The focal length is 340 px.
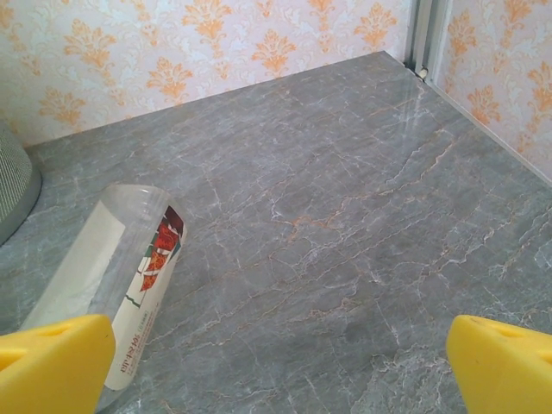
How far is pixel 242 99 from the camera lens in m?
0.45

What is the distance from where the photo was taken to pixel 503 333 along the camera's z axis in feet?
0.26

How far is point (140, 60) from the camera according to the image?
41.6cm

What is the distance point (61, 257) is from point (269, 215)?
193 millimetres

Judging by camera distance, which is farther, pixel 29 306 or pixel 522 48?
pixel 522 48

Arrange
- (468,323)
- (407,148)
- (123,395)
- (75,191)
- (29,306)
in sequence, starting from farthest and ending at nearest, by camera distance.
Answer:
1. (75,191)
2. (407,148)
3. (29,306)
4. (123,395)
5. (468,323)

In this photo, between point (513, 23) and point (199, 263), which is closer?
point (199, 263)

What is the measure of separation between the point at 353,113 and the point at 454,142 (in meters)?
0.11

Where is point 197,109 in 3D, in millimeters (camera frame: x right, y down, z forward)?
(-109, -124, 444)

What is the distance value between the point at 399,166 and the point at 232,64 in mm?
264

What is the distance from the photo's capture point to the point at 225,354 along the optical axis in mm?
223

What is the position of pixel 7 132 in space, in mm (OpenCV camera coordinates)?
(-314, -83, 385)

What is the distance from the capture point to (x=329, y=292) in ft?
0.79

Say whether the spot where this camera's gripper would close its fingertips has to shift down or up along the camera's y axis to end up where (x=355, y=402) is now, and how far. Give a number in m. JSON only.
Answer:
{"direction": "down", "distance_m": 0.079}

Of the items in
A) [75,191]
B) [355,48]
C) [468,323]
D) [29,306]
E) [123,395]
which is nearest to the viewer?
[468,323]

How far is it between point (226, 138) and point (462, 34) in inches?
12.47

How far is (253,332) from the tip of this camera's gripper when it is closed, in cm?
14.8

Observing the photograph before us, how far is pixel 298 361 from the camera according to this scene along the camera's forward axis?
0.21m

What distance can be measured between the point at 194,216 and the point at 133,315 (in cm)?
12.3

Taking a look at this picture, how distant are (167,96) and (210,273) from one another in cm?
29.0

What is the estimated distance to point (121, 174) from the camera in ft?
1.23

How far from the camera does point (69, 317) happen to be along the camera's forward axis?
0.19 meters

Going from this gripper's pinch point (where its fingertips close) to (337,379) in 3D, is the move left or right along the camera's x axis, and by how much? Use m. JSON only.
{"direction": "right", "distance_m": 0.035}

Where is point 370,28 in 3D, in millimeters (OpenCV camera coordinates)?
(123, -239, 454)

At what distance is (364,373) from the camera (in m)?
0.20

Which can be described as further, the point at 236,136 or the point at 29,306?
the point at 236,136

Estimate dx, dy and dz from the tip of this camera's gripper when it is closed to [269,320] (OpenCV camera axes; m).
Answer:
(-0.007, 0.046, 0.141)
